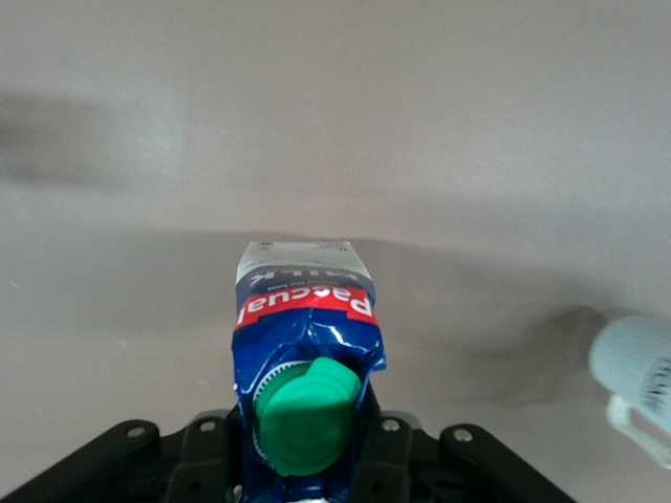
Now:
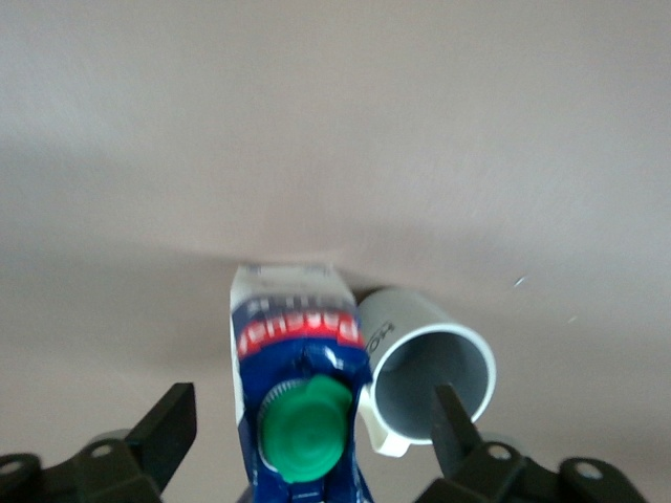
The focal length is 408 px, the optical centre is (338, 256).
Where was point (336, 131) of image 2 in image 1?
[557, 190]
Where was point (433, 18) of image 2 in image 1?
[634, 89]
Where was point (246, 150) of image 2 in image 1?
[490, 214]
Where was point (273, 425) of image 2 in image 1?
moved
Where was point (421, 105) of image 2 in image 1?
[625, 160]
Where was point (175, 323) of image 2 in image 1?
[438, 350]
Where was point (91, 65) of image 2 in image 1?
[380, 167]
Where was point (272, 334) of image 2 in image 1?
moved
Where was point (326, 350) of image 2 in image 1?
moved
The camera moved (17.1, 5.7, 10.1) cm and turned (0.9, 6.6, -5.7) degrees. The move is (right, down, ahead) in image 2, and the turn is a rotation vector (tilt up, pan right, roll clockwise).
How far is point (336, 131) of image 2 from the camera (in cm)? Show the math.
Same point in image 1: (557, 190)
Lens distortion: small
With the camera's turn undone = (557, 190) rotated by (-0.9, -6.6, 5.7) degrees = (504, 218)
Parallax in x = 504 - 336 = 168 px
Pixels from centre = 504 - 338 = 166 px
Depth = (focal length * move right - pixels from centre * move ahead) / parallax = (408 * 17.1 - 166 * 10.1) / 168 = (6976.8 - 1676.6) / 168 = 5300.2 / 168 = 31.5 cm
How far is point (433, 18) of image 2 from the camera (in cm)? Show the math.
Same point in image 1: (634, 89)
Lens distortion: small
With the camera's turn undone = (634, 89) rotated by (-0.9, -6.6, 5.7) degrees = (579, 134)
Parallax in x = 579 - 433 = 146 px
Pixels from centre = 579 - 338 = 241 px
Depth = (focal length * move right - pixels from centre * move ahead) / parallax = (408 * 17.1 - 241 * 10.1) / 146 = (6976.8 - 2434.1) / 146 = 4542.7 / 146 = 31.1 cm
